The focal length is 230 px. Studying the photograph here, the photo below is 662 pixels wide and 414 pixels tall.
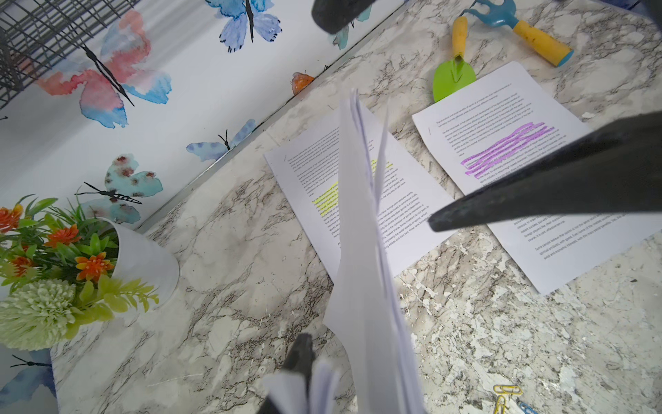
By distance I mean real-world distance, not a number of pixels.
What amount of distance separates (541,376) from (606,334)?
0.088 metres

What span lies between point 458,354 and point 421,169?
24.4cm

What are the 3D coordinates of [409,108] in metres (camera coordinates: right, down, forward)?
(0.138, -0.175, 0.422)

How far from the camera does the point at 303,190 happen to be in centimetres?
40.1

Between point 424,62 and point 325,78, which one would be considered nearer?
point 424,62

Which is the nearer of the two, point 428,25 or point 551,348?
point 551,348

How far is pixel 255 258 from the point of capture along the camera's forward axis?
376 millimetres

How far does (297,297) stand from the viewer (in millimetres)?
342

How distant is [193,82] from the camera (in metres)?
0.377

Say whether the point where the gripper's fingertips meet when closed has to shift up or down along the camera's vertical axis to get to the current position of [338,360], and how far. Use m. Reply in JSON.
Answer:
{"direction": "down", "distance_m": 0.132}

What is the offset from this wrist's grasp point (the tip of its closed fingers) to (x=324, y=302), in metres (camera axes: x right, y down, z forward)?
(-0.014, 0.071, 0.237)

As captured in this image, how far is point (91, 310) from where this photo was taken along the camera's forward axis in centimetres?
25.5

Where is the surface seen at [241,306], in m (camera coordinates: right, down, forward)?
(-0.141, 0.135, 0.353)

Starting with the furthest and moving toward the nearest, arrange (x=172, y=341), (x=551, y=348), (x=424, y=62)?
(x=424, y=62) → (x=172, y=341) → (x=551, y=348)

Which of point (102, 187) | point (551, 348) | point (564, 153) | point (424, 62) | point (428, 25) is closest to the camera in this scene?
point (564, 153)

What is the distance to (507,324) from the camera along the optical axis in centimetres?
28.4

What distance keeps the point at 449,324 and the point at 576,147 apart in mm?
286

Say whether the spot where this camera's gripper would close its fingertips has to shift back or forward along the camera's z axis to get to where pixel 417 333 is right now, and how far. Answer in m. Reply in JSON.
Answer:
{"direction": "forward", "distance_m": 0.203}

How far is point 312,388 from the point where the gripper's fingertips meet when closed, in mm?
255

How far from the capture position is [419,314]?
30.5 cm

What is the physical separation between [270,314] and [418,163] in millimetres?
318

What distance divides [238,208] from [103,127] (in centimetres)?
21.4

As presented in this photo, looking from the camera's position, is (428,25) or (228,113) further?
(428,25)

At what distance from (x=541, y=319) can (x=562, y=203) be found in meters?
0.309

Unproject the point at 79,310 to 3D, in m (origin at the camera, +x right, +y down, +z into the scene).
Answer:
(-0.276, 0.100, 0.250)

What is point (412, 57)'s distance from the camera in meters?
0.462

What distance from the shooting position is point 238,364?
32.5 cm
